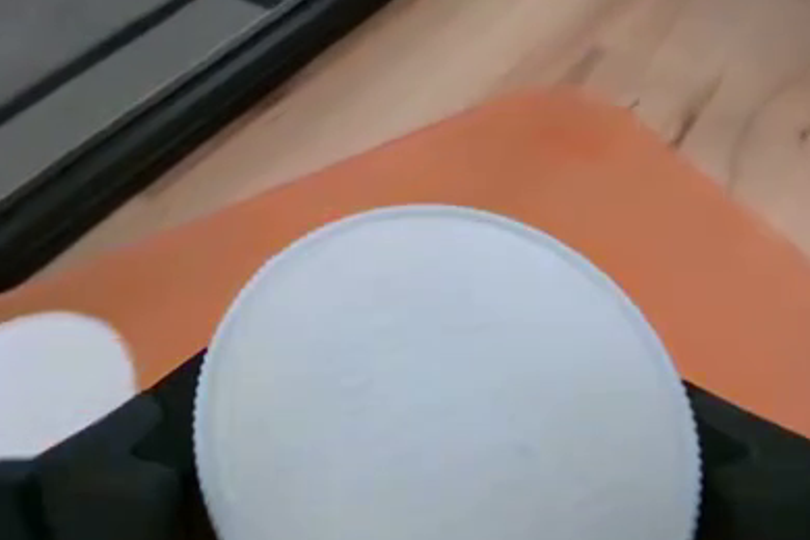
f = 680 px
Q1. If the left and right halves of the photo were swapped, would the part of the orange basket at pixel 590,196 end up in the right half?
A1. no

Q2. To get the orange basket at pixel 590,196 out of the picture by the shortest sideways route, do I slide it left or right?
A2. right

